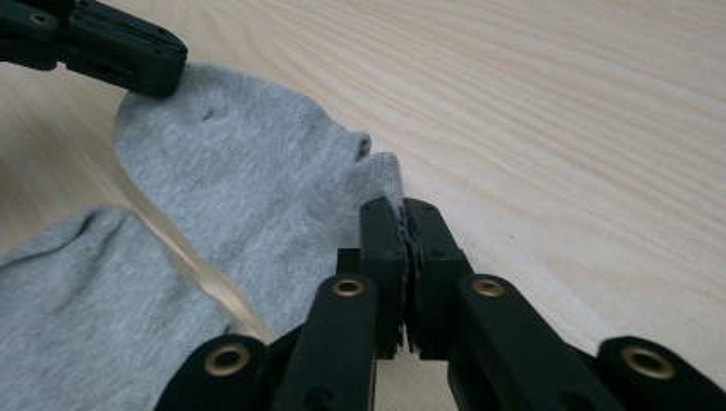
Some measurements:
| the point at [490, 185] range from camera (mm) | 169 |
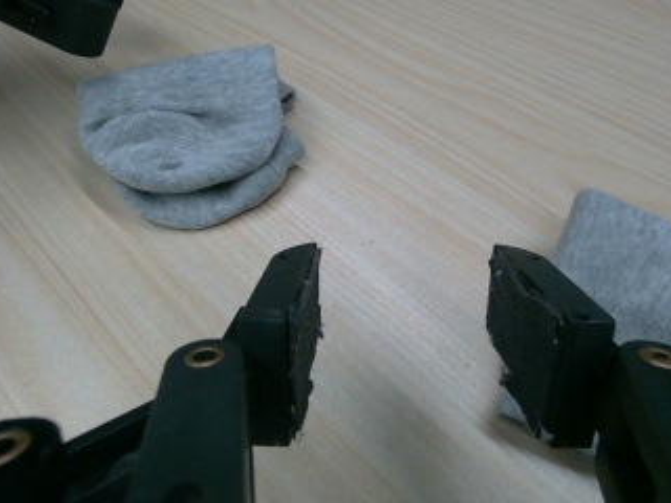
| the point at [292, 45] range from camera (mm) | 243 |
